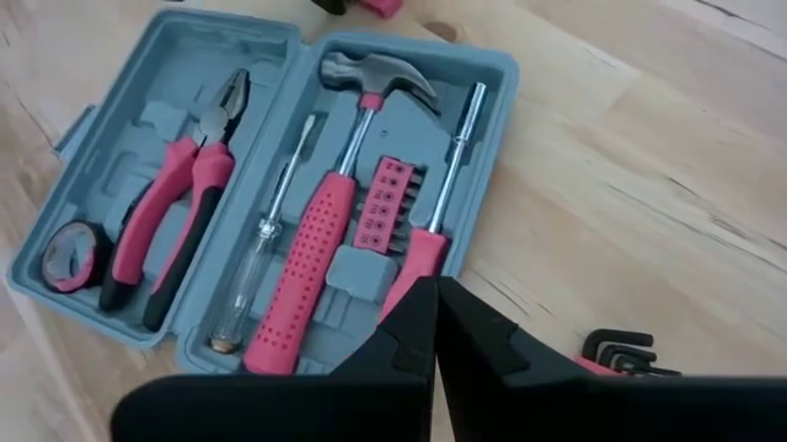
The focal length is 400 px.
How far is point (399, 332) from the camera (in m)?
0.07
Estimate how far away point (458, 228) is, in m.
0.19
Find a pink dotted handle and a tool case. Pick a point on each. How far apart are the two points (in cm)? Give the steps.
Pink dotted handle: pixel (272, 354), depth: about 18.7 cm
Tool case: pixel (198, 43), depth: about 27.8 cm
Gap in the image plane: about 20.5 cm
Depth gap = 27.8 - 18.7 = 9.1 cm
Straight-line distance = sqrt(gap in the image plane^2 + depth gap^2) = sqrt(20.5^2 + 9.1^2) = 22.4 cm
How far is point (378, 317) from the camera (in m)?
0.19
